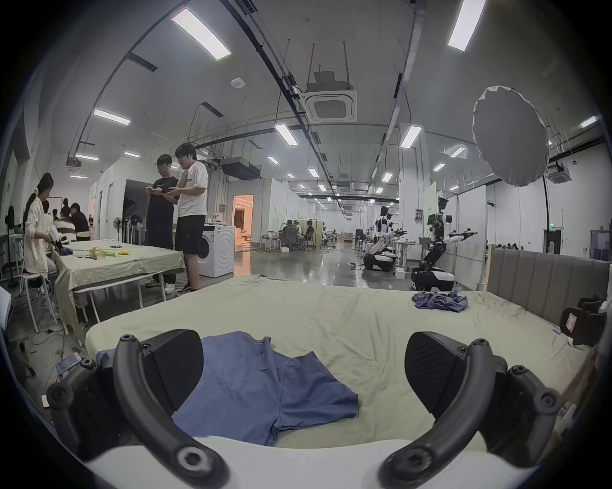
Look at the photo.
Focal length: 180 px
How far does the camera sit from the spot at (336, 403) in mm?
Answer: 271
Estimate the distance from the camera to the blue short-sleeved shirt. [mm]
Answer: 306
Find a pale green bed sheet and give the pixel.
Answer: (347, 316)
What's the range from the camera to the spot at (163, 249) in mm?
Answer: 1489
